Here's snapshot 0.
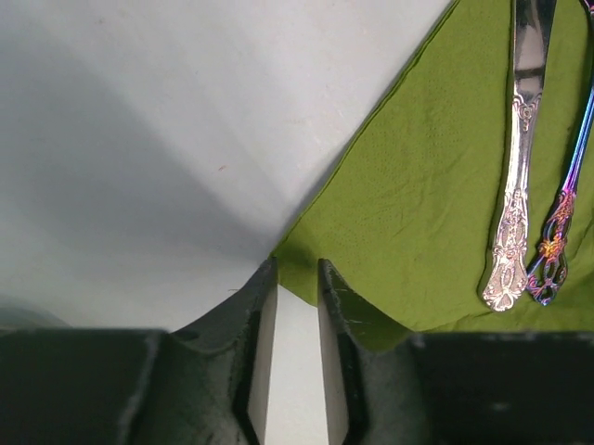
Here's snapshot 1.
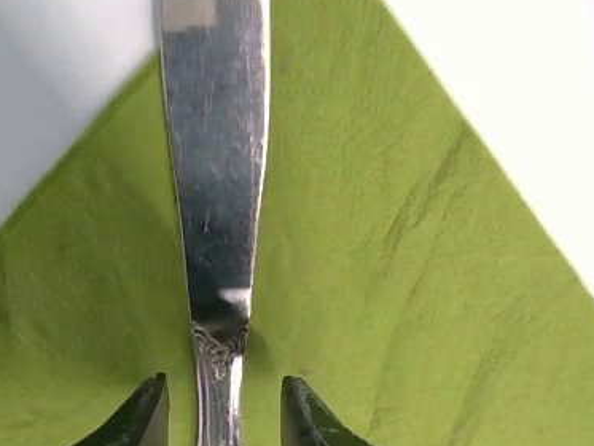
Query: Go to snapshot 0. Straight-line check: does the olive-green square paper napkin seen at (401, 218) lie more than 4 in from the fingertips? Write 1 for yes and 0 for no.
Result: 0
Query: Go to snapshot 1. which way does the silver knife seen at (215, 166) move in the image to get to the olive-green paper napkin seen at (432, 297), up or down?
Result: Down.
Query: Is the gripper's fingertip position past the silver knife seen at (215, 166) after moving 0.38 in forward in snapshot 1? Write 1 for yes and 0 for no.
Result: 0
